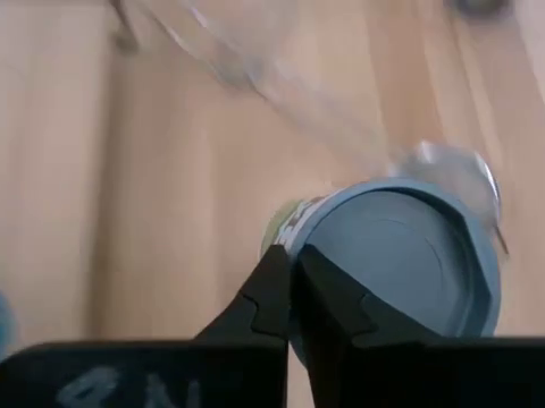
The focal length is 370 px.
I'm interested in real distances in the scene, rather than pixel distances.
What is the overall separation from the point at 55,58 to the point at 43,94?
2.9 cm

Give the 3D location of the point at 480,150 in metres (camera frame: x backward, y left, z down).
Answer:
(-0.302, -0.169, -0.044)

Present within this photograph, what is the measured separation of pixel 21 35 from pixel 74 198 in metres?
0.131

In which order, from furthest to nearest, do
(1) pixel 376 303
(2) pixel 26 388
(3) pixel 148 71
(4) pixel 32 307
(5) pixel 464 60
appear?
(5) pixel 464 60, (3) pixel 148 71, (4) pixel 32 307, (1) pixel 376 303, (2) pixel 26 388

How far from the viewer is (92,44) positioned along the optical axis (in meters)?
0.254

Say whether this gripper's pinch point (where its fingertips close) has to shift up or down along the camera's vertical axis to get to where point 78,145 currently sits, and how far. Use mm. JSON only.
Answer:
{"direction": "up", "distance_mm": 56}

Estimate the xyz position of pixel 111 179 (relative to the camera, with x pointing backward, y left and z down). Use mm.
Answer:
(-273, 121, -18)

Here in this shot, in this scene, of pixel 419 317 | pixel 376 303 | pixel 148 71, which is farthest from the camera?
pixel 148 71

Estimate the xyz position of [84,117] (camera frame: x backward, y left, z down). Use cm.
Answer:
(-23.9, 12.5, -5.8)

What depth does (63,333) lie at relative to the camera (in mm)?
201

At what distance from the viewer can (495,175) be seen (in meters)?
0.297

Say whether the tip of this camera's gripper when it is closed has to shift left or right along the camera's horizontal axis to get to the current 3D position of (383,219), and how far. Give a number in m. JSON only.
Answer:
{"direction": "right", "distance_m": 0.027}

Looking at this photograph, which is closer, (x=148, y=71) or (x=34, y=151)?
(x=34, y=151)

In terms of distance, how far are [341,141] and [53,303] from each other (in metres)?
0.228

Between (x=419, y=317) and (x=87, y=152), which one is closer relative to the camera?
(x=419, y=317)

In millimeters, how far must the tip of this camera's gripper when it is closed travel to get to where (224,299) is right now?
159

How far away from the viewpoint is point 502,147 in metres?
0.305

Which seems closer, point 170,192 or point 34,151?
point 34,151

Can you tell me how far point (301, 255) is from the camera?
0.097 meters

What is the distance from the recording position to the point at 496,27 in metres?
0.339

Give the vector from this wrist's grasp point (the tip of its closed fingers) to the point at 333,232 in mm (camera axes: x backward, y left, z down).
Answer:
(-2, -11, -10)

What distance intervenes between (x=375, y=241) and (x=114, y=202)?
0.216m

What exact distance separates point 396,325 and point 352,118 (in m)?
0.259

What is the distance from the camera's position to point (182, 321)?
249 millimetres

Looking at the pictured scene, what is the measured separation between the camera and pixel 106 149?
279 mm

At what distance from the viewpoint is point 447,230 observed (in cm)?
11.4

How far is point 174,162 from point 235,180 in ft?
0.162
